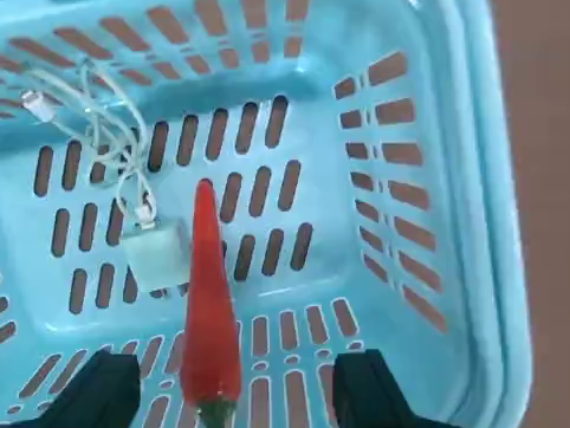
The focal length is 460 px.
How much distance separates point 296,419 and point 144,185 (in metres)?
0.194

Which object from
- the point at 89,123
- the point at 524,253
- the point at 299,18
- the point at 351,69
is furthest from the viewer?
the point at 524,253

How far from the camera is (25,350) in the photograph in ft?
1.060

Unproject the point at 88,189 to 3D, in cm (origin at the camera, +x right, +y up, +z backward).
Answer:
(-14.6, 1.8, -33.3)

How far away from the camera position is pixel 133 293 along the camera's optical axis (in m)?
0.348

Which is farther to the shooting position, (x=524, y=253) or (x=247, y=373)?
(x=524, y=253)

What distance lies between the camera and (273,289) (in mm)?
351

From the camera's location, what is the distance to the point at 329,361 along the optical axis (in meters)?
0.263

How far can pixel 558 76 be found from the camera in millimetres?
332

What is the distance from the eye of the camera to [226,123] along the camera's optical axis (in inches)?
12.97

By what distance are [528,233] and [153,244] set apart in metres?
0.278

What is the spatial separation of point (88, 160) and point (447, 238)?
0.260 meters

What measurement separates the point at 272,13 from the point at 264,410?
194 mm

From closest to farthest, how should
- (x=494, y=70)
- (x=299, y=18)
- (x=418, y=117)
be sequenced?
(x=494, y=70) → (x=418, y=117) → (x=299, y=18)

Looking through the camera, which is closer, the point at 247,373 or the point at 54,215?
the point at 247,373

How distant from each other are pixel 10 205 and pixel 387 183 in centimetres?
27.3

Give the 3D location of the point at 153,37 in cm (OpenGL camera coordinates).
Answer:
(-6.1, 8.1, -20.7)

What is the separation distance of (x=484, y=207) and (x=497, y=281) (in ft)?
0.094

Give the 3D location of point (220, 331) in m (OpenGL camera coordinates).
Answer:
(-0.036, -0.065, -0.251)

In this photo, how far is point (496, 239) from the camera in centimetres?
16.5

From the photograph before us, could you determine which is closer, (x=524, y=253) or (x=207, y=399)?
(x=207, y=399)

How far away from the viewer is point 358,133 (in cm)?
27.4

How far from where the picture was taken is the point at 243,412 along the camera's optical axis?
0.235m
